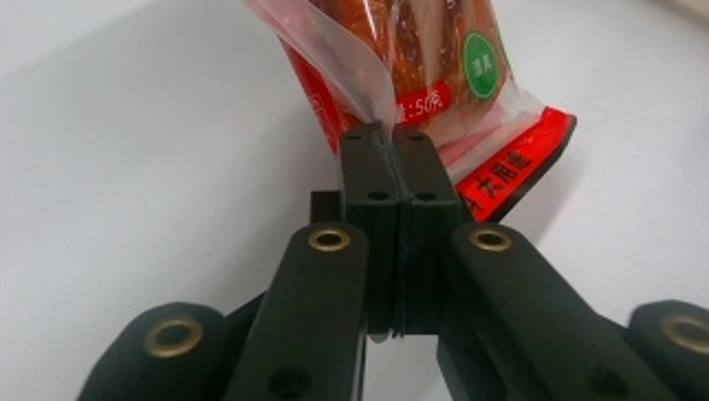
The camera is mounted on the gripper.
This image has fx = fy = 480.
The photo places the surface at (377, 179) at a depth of 0.09 m.
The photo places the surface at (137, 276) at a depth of 0.14 m.
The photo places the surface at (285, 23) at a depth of 0.12 m.
